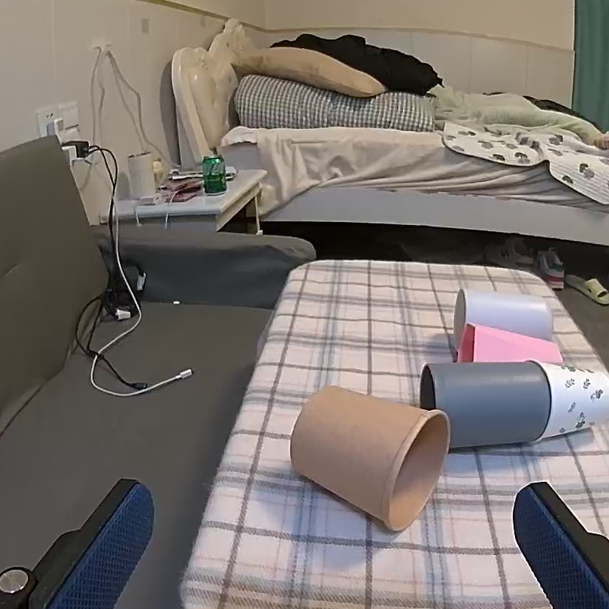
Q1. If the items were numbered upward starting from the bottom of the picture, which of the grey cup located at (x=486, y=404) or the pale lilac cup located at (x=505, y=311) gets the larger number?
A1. the pale lilac cup

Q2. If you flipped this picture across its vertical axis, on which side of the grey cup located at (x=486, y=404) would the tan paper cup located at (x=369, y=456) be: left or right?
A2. right

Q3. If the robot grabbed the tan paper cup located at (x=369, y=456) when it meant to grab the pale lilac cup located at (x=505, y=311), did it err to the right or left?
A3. left

